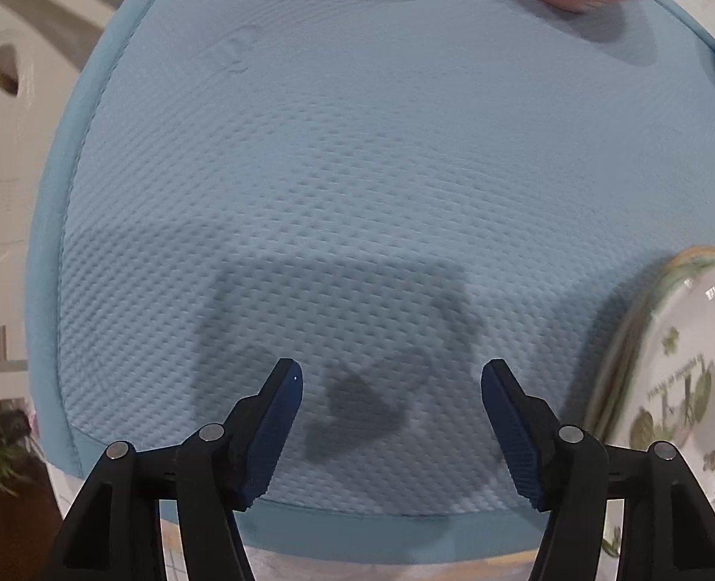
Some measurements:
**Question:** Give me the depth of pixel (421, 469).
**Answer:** 154 millimeters.

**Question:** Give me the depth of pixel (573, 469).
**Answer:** 57 millimeters.

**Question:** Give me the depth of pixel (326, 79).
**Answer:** 150 millimeters.

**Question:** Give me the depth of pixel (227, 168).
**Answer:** 151 millimeters.

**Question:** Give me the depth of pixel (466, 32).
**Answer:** 150 millimeters.

